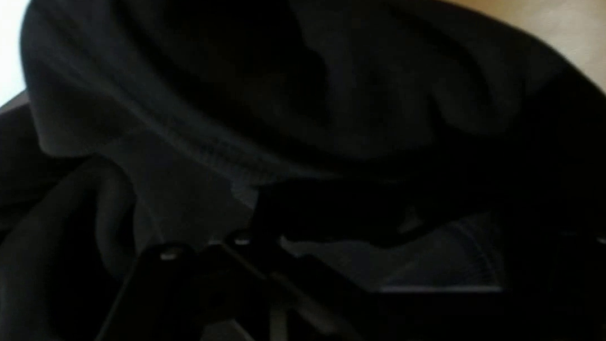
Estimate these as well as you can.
range to the point at 340,330	7.8 cm.
range to the point at 18,93	36.2 cm.
range to the point at 545,37	35.3 cm.
range to the point at 241,325	11.6 cm.
range to the point at 356,340	7.4 cm.
range to the point at 562,41	34.9 cm.
the point at 601,8 camera range	34.3 cm.
